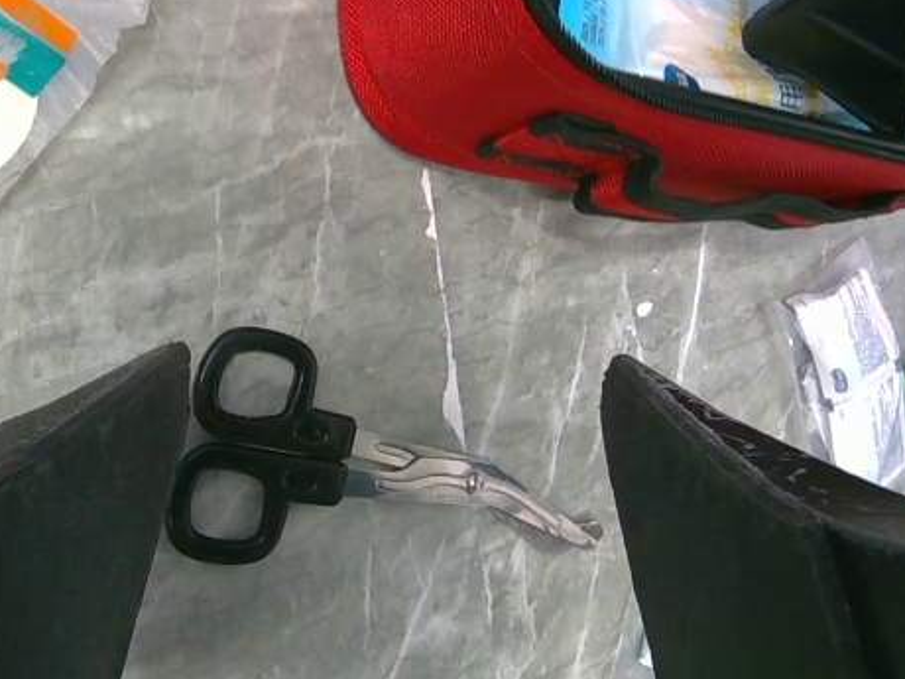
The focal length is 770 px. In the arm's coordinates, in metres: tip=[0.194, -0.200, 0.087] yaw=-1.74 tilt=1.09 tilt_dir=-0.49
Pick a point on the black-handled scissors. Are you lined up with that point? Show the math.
Black-handled scissors: at (298, 449)
Spot straight below the gripper: (265, 368)
Offset right in the image ≈ 0.009 m
Offset up in the image ≈ -0.022 m
Image right, in the arm's axes = (cos(yaw), sin(yaw)) = (cos(-1.74), sin(-1.74)) = (-0.168, -0.986)
Image up, in the arm's axes = (-sin(yaw), cos(yaw)) = (0.986, -0.168)
Move = offset right * image right + offset up * image up = 0.009 * (-0.168, -0.986) + (-0.022) * (0.986, -0.168) = (-0.023, -0.005) m
Target = tip + move = (0.194, -0.200) + (-0.023, -0.005) = (0.171, -0.205) m
Distance to move = sqrt((-0.023)^2 + (-0.005)^2) = 0.024 m
Lined up (within 0.02 m)? 0.024 >= 0.02, so no
